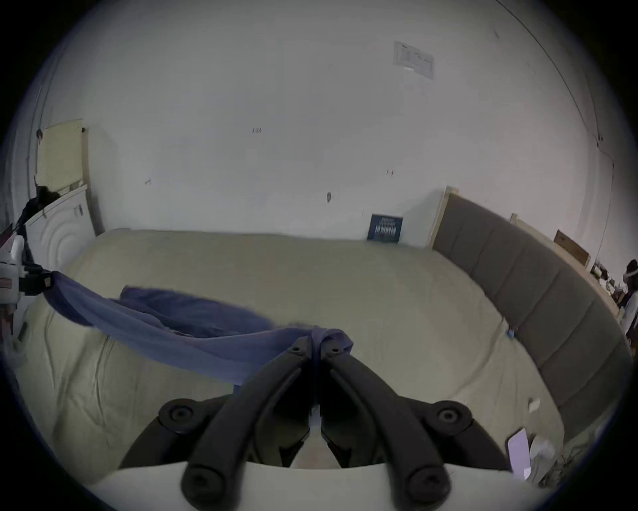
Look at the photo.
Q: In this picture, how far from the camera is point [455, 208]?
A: around 72.7 cm
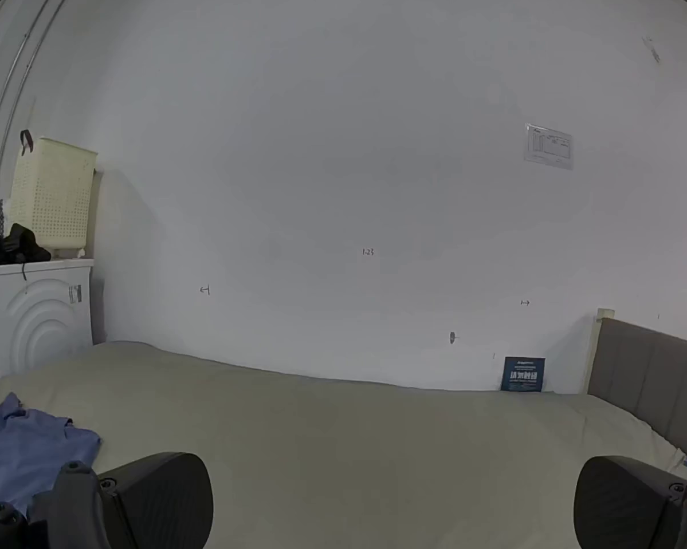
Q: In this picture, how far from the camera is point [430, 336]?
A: around 115.3 cm
